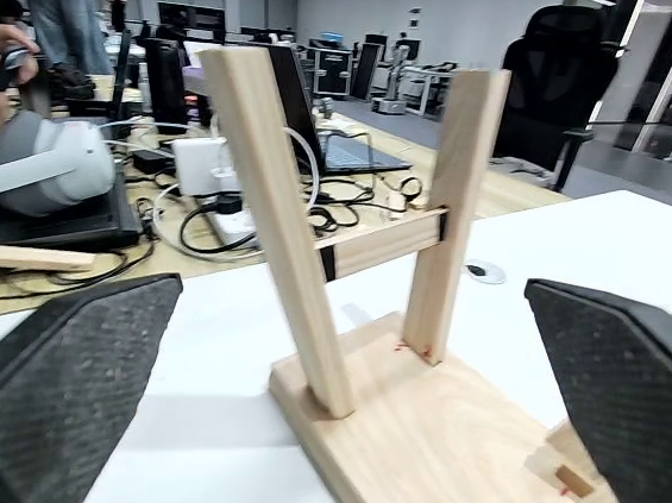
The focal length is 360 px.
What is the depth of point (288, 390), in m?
0.261
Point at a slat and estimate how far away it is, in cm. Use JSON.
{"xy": [243, 90], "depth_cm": 14.7}
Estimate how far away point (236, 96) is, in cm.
14.7
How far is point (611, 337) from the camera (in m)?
0.064
